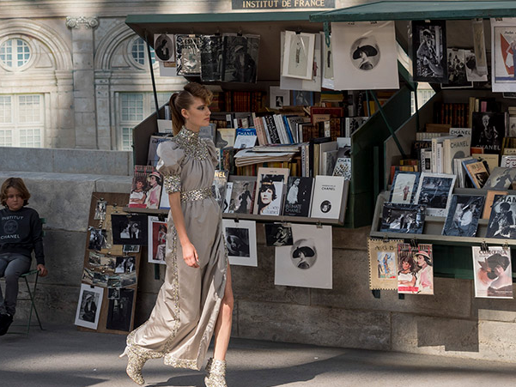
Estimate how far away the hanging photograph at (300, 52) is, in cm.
757.4
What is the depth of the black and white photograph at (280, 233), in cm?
740.6
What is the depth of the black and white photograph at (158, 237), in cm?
785.5
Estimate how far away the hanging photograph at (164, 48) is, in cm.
798.8
